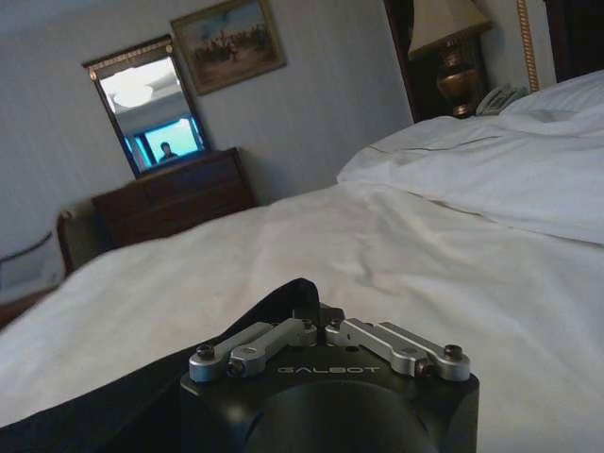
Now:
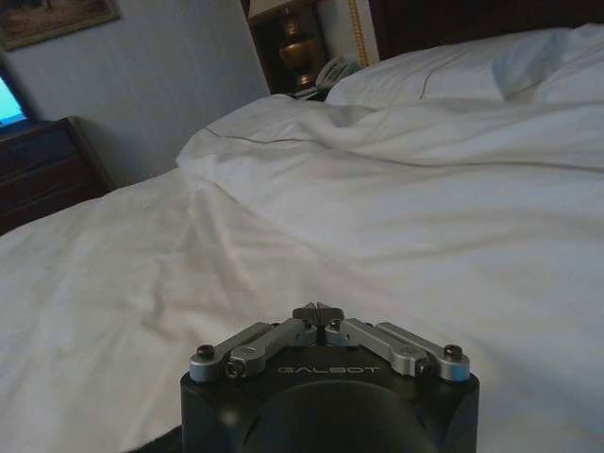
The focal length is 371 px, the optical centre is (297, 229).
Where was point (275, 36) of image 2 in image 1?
[428, 73]
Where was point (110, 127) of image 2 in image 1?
[266, 158]
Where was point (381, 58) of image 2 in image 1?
[559, 80]
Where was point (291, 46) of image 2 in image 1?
[450, 77]
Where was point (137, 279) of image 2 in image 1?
[338, 251]
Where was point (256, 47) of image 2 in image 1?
[405, 85]
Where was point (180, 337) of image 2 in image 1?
[404, 294]
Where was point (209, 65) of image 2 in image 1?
[359, 103]
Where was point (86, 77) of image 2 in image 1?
[252, 115]
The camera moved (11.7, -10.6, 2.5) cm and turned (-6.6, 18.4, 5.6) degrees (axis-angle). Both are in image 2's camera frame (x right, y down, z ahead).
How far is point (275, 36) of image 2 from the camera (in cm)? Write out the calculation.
Match in image 1: (428, 73)
Lens distortion: small
Without the rotation = (428, 73) rotated by (6.6, -18.4, -5.6) degrees = (290, 23)
Shift in x = 290 − 275 = 15 px
Pixels from centre = 290 − 297 = -7 px
Depth = (focal length × move right − pixels from centre × move ahead) / shift = (371 × 11.7 − (-7) × 2.5) / 15 = (4340.7 − (-17.5)) / 15 = 4358.2 / 15 = 290.5 cm
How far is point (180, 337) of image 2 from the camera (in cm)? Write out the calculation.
Match in image 1: (404, 294)
Lens distortion: small
Without the rotation = (404, 294) rotated by (6.6, -18.4, -5.6) degrees = (285, 244)
Shift in x = 285 − 180 = 105 px
Pixels from centre = 285 − 297 = -12 px
Depth = (focal length × move right − pixels from centre × move ahead) / shift = (371 × 11.7 − (-12) × 2.5) / 105 = (4340.7 − (-30)) / 105 = 4370.7 / 105 = 41.6 cm
